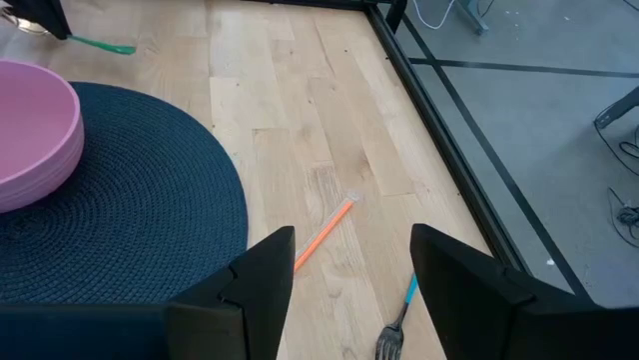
In a straight line, how far is the orange straw located at (324, 233) from the fingertips?
Distance is 23.9 cm.

In a straight line, how far is the blue-handled fork located at (396, 322) from the fingertips?
Distance is 23.6 cm.

